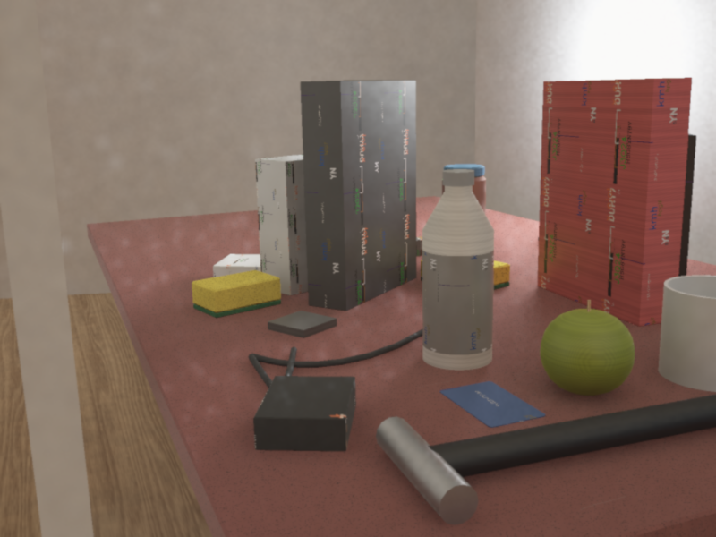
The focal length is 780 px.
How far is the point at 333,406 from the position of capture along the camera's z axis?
0.601 meters

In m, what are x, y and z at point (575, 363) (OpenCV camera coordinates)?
(0.180, 0.079, 0.649)

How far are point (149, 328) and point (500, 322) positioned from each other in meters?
0.403

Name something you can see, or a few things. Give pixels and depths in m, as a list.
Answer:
- box (306, 413): 0.589 m
- card (491, 404): 0.665 m

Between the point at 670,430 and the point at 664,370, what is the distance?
144mm

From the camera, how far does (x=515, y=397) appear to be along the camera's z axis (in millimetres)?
677

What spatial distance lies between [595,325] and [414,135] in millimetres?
486

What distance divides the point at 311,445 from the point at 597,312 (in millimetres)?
271

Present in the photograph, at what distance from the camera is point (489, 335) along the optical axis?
757 millimetres

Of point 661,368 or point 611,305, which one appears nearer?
point 661,368

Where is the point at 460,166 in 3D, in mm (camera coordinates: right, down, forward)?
(153, -153, 1173)

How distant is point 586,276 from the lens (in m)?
0.948

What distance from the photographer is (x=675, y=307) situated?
69.4cm

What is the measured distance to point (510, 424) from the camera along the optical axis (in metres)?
0.626

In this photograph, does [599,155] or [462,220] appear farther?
[599,155]

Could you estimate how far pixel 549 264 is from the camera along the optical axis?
1.021 meters

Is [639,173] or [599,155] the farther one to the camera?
[599,155]

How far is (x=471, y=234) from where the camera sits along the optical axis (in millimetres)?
722
